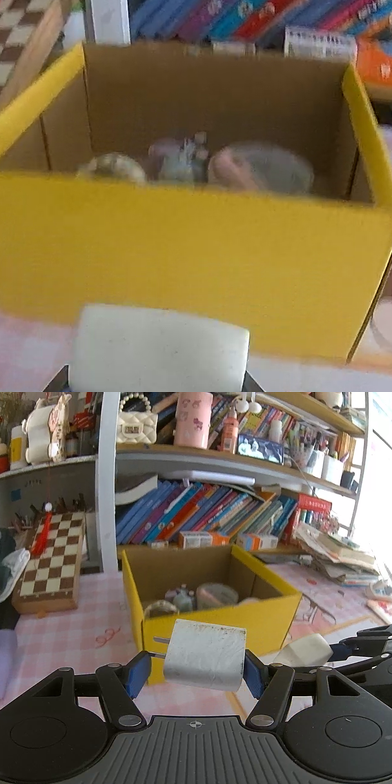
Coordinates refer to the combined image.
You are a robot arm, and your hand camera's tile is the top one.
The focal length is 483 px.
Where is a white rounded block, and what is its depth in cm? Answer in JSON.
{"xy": [160, 365], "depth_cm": 12.2}
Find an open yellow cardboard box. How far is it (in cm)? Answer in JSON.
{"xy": [185, 248], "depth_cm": 24.1}
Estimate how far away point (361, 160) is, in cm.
28.4
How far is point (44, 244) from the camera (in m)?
0.265
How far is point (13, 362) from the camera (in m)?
0.294
